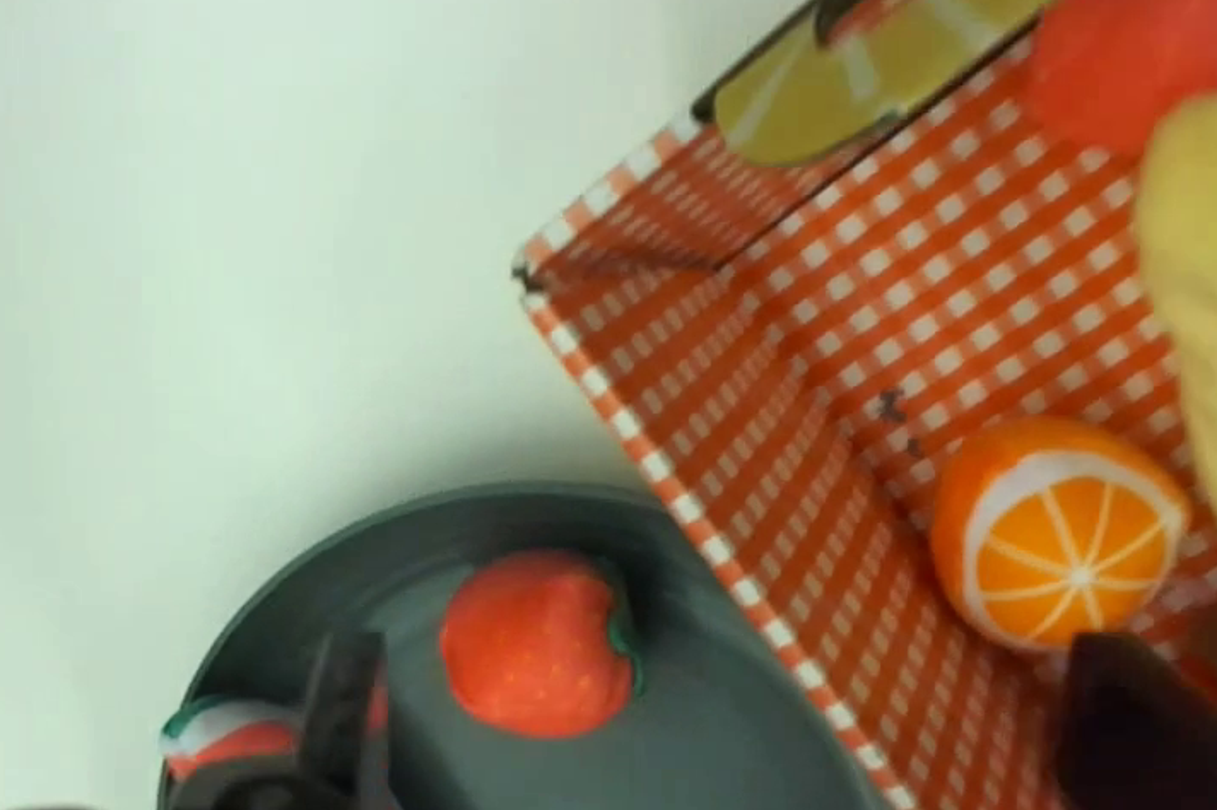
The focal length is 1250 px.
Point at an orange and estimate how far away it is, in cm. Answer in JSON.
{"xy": [1058, 506], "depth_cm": 28.5}
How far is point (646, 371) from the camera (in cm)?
27.0
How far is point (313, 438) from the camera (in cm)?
38.7
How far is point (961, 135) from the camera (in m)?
0.31
